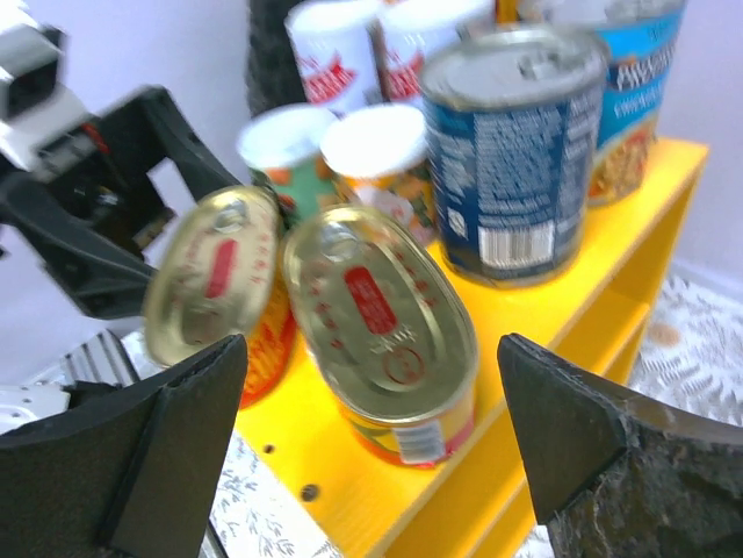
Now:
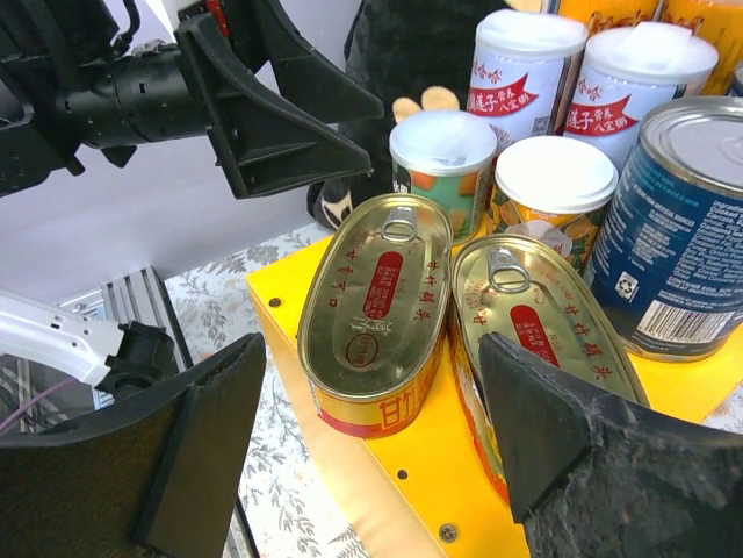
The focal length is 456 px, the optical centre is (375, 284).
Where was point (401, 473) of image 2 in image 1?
[267, 448]
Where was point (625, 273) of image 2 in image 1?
[450, 210]
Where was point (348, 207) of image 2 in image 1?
hidden
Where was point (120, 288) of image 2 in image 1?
[78, 357]
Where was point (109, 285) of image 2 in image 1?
[68, 356]
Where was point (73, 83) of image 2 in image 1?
moved
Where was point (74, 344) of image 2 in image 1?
[16, 415]
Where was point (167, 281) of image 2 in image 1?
[124, 340]
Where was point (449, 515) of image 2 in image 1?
[312, 476]
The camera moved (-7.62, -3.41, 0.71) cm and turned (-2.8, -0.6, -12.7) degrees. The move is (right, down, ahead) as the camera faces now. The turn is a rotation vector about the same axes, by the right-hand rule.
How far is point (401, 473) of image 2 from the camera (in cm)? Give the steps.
Same point in image 1: (267, 448)
Lens distortion: small
With the camera's turn undone = (267, 448) rotated by (2.8, 0.6, 12.7) degrees = (243, 396)
Shift in x = 243 - 401 = -158 px
Pixels from centre = 243 - 375 = -132 px
Depth = (focal length * move right - pixels from centre * move ahead) / shift = (456 * (-7.62) - (-132) * 0.71) / (-158) = (-3474.72 - (-93.72)) / (-158) = -3381 / (-158) = 21.4 cm
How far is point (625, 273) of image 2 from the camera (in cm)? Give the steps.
Same point in image 1: (450, 210)
Lens distortion: small
With the camera's turn undone = (450, 210) rotated by (2.8, 0.6, 12.7) degrees = (473, 206)
Shift in x = 473 - 625 = -152 px
Pixels from centre = 473 - 375 = 98 px
Depth = (focal length * move right - pixels from centre * move ahead) / shift = (456 * (-7.62) - 98 * 0.71) / (-152) = (-3474.72 - 69.58) / (-152) = -3544.3 / (-152) = 23.3 cm
